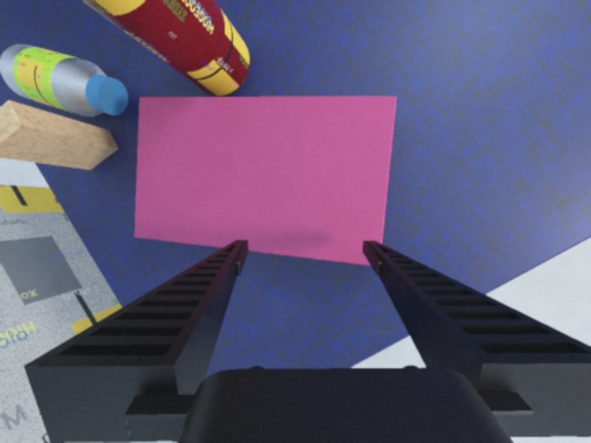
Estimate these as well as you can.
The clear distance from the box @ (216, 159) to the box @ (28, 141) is 55 millimetres.
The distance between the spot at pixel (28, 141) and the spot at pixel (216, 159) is 140 millimetres.
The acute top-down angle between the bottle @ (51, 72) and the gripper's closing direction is 18 degrees.
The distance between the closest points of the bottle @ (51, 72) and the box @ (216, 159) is 39 millimetres.
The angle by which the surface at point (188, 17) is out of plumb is 0 degrees.
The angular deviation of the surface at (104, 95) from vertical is 1 degree.
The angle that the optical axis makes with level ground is 77 degrees.
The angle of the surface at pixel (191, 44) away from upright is 0 degrees.
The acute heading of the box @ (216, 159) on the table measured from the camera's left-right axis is 5 degrees.
